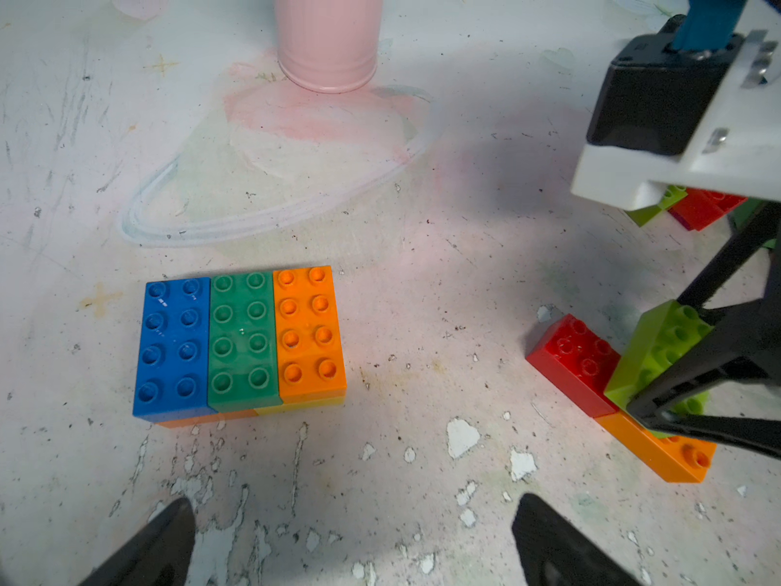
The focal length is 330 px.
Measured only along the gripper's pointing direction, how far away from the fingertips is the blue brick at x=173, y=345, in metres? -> about 0.072 metres
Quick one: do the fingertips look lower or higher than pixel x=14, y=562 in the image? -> higher
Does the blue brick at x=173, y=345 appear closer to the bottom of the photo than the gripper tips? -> no
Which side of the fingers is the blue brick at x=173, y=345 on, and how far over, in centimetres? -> 8.7 centimetres to the left
